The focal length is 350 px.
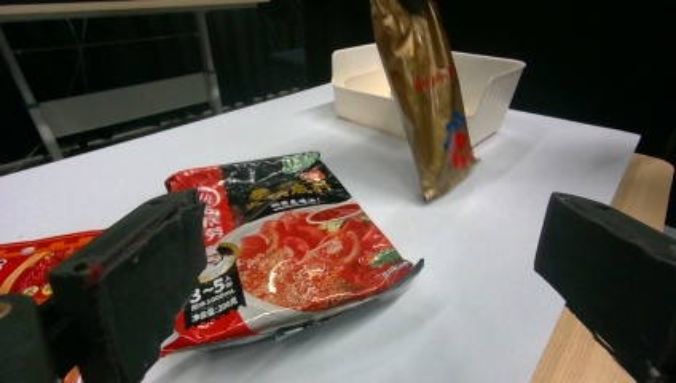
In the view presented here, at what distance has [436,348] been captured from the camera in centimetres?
20.1

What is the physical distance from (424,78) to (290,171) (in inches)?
5.92

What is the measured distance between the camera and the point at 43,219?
1.013 feet

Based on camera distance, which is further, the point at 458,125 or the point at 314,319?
the point at 458,125

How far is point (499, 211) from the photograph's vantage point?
0.321 m

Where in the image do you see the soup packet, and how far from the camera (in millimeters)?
(294, 240), 230 millimeters

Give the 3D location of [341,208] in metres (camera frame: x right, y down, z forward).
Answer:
(0.003, 0.013, 0.274)

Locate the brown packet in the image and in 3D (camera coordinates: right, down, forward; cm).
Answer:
(426, 104), at (7.8, -7.7, 30.5)

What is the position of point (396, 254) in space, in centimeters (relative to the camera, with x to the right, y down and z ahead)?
(3.8, 4.1, 22.8)

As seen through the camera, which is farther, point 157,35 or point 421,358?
point 157,35

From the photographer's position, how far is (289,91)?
9.189ft

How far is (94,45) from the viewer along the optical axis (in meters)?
1.631

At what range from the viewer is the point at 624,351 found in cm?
6.7

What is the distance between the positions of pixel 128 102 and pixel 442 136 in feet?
5.667

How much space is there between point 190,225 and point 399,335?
0.167 metres

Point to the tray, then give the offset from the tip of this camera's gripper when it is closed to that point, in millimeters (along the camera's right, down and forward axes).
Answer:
(496, 82), offset (169, -131, 275)

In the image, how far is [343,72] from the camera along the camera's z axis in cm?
51.9

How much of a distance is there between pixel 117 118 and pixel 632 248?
192.4 cm

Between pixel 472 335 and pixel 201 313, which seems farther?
pixel 472 335

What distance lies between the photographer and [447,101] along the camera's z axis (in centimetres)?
31.6
